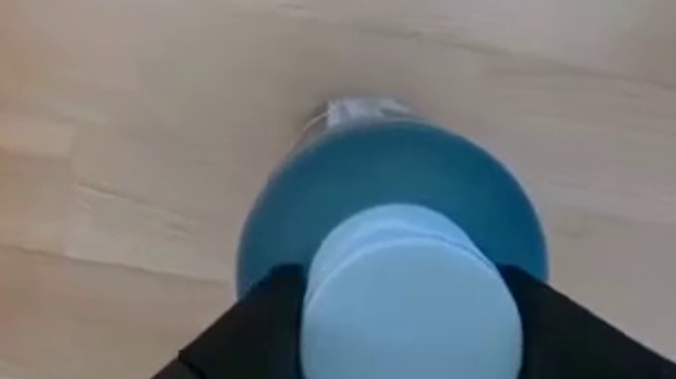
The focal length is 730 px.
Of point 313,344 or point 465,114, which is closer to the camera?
point 313,344

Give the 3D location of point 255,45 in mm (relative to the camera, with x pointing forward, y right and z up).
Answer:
(239, -27, 48)

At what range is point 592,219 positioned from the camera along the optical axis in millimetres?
250

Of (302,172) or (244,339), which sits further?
(302,172)

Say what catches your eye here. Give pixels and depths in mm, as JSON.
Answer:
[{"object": "blue paint bottle", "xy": [393, 215], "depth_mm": 102}]

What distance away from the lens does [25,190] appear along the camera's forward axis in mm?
247

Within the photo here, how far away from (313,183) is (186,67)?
5.60 inches

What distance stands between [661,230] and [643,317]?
0.032 m

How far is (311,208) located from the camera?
4.38 inches

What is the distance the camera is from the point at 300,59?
0.240m

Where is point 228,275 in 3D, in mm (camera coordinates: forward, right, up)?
(252, -38, -30)

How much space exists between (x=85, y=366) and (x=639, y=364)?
22.4cm

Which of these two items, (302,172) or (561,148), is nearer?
(302,172)

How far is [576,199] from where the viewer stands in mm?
249

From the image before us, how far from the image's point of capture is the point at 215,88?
0.242 meters

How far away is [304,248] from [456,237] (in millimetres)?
27

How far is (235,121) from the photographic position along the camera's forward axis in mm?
244

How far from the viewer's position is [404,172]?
11.1 cm
